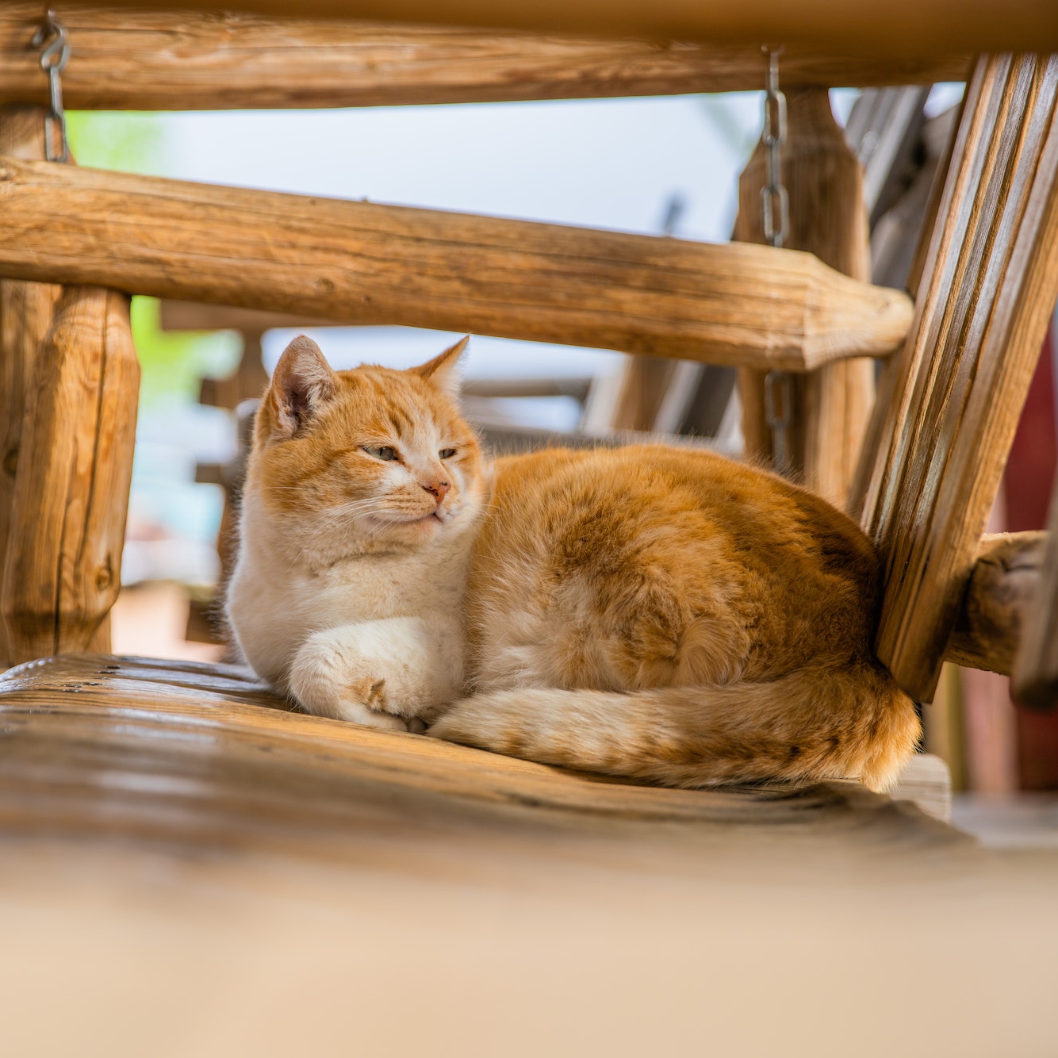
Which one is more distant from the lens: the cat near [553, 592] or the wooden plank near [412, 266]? the wooden plank
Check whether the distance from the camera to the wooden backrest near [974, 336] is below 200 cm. yep
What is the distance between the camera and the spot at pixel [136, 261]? 77.3 cm
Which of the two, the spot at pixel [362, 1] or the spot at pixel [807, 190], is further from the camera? the spot at pixel [807, 190]
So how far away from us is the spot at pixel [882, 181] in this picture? 111.1 cm
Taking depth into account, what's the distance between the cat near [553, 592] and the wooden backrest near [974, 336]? 25.0 cm
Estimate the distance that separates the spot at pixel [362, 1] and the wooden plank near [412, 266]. 40.5 cm
